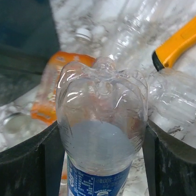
nearest to cam (the orange cylinder at (x=182, y=40)|the held bottle at (x=100, y=125)): The held bottle
point (x=58, y=46) distance from viewpoint: 40.6 centimeters
measured depth of point (x=110, y=49): 33.5 centimeters
